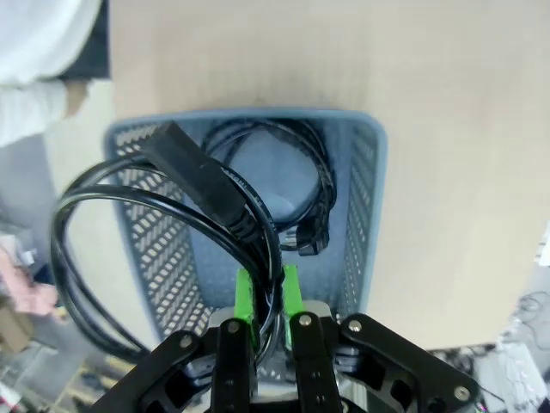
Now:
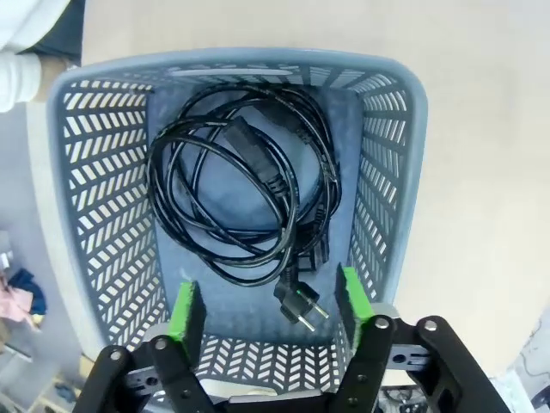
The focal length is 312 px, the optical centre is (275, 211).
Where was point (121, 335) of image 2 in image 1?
[166, 314]
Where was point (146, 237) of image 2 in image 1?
[182, 233]
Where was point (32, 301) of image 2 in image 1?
[58, 295]
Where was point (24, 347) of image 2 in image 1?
[50, 339]
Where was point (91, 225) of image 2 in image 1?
[142, 230]
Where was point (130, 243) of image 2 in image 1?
[170, 239]
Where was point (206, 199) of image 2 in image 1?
hidden
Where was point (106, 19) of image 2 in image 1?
[131, 53]
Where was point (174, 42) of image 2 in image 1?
[193, 74]
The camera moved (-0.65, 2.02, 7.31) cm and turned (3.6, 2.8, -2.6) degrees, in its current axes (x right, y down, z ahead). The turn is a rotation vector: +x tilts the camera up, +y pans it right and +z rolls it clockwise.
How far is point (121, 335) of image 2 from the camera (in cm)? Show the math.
In image 1: (166, 314)
Lens distortion: too large to triangulate
Estimated depth ≈ 25.1 cm
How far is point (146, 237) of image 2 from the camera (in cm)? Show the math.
In image 1: (182, 233)
Lens distortion: too large to triangulate
Estimated depth ≈ 30.0 cm
